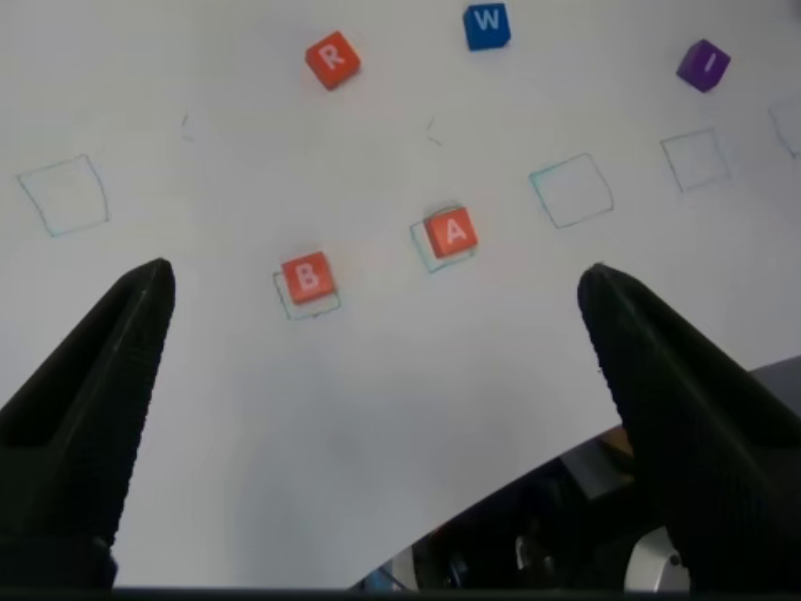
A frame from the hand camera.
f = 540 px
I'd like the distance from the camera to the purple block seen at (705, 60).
About 43.8 cm.
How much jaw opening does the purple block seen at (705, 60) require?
About 3.4 cm.
